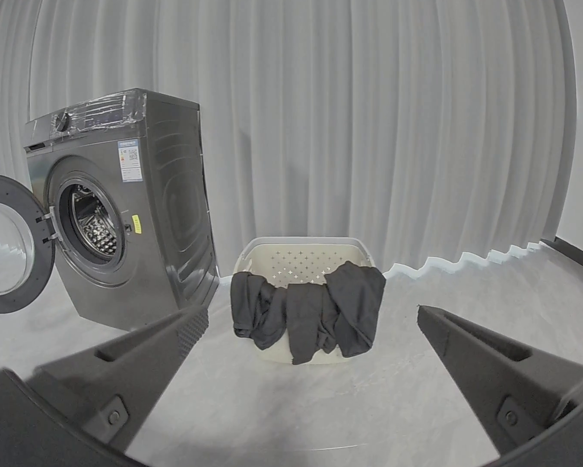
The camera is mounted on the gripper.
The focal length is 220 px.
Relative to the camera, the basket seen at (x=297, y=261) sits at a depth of 82 centimetres.
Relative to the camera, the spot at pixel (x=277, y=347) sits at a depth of 67 centimetres.
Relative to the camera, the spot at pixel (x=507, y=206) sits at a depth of 96 centimetres.
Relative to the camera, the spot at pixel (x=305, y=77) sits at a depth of 74 centimetres.
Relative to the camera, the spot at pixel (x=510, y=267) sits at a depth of 99 centimetres.
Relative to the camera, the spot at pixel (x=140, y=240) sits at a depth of 60 centimetres.
